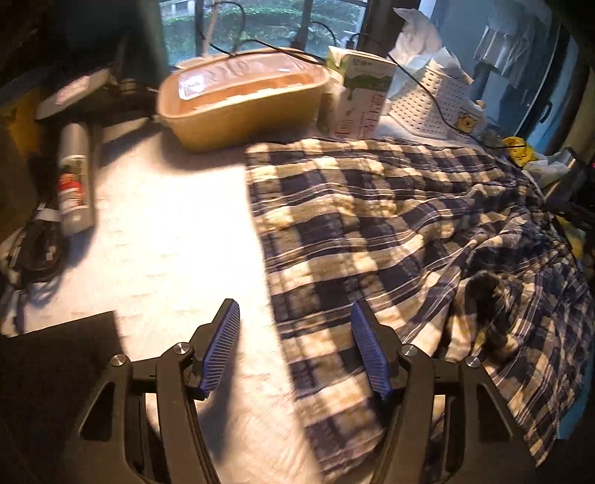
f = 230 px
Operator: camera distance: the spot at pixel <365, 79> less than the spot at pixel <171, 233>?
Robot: No.
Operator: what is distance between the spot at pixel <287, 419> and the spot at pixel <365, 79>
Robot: 28.3 cm.
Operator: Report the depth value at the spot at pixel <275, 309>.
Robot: 12.7 cm.
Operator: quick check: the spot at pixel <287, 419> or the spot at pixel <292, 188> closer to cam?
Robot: The spot at pixel <287, 419>.
